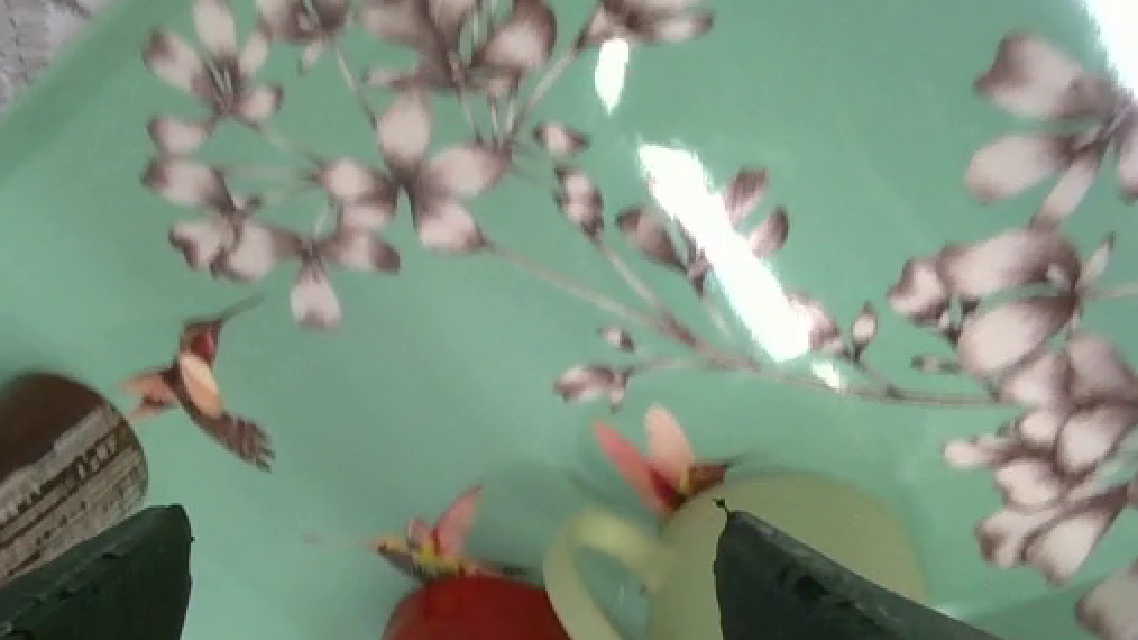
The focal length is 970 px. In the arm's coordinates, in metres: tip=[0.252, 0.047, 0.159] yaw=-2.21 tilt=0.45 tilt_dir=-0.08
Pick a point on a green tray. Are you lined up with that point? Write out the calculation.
Green tray: pixel (854, 147)
Going straight down, the gripper lands at: (580, 233)
Gap right in the image ≈ 0.068 m
Gap up in the image ≈ 0.029 m
Image right, in the arm's axes = (cos(yaw), sin(yaw)) = (cos(-2.21), sin(-2.21)) = (-0.597, -0.803)
Image up, in the arm's axes = (-sin(yaw), cos(yaw)) = (0.803, -0.597)
Move = gap right · image right + gap up · image up = 0.068 · (-0.597, -0.803) + 0.029 · (0.803, -0.597) = (-0.017, -0.072) m
New position = tip + move = (0.252, 0.047) + (-0.017, -0.072) = (0.235, -0.025) m
Length of the move = √((-0.017)² + (-0.072)²) = 0.074 m
Lined up (within 0.02 m)? 0.074 ≥ 0.02, so no
